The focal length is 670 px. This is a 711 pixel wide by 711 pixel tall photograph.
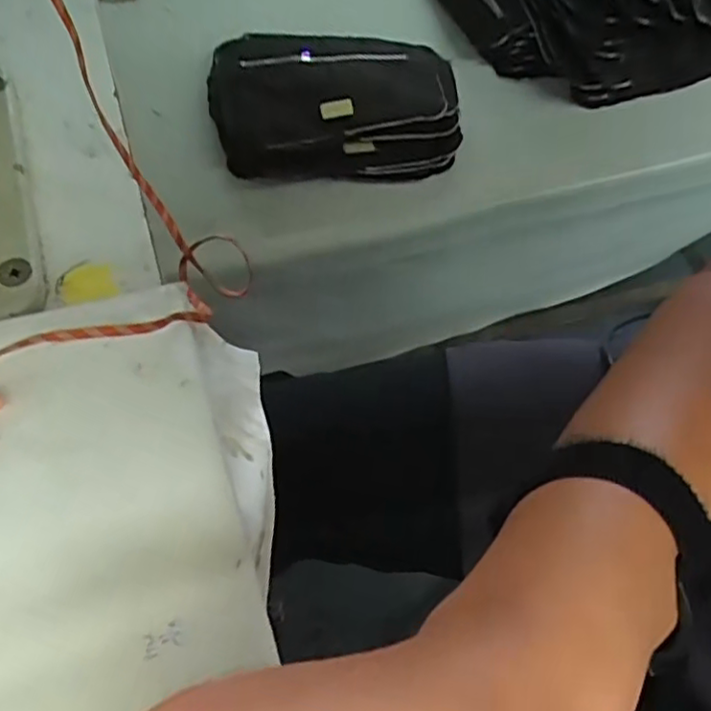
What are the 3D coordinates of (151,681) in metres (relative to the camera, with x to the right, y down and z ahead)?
(-0.073, 0.117, 0.241)

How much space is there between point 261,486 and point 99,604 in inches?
3.58

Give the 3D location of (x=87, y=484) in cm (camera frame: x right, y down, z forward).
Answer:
(-10.4, 5.0, 26.1)

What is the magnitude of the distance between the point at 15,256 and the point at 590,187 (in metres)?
0.512

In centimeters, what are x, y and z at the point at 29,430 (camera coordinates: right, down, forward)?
(-13.1, 3.0, 26.9)

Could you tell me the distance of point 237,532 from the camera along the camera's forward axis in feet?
0.874

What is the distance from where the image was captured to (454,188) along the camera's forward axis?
0.626 m

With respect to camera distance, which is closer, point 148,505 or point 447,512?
point 148,505

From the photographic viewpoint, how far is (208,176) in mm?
584

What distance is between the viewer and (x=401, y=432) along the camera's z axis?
413mm

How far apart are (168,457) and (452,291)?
1.732 ft

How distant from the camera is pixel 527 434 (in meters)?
0.388

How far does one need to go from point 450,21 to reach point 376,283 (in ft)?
0.868

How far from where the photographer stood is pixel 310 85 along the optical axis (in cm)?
58.3

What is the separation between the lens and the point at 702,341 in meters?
0.267

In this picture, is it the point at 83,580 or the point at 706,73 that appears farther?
the point at 706,73

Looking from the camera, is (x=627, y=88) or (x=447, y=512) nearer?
(x=447, y=512)

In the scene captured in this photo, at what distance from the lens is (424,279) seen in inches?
27.33

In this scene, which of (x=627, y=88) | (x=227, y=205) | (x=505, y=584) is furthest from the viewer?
(x=627, y=88)

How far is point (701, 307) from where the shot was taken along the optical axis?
278 millimetres

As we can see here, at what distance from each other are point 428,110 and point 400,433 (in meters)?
0.314

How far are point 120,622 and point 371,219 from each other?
431mm

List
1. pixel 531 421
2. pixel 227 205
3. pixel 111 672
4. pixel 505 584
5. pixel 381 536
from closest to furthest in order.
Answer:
pixel 505 584 → pixel 111 672 → pixel 531 421 → pixel 381 536 → pixel 227 205
